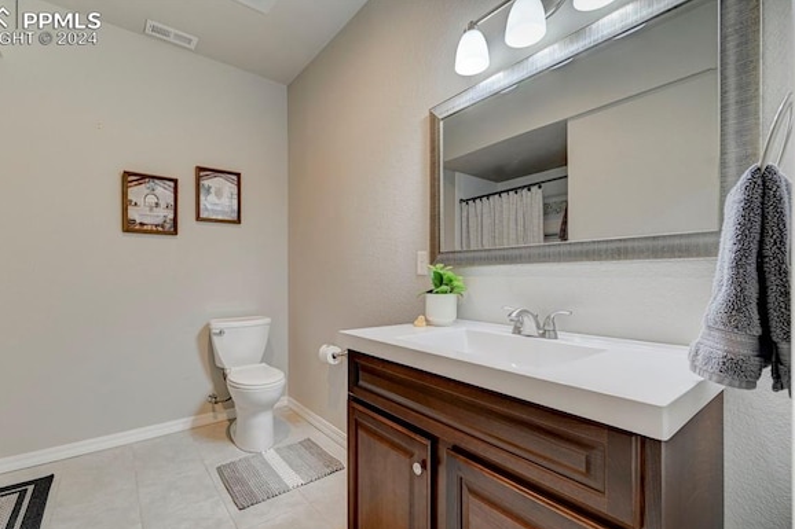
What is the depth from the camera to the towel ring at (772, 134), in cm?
50.1
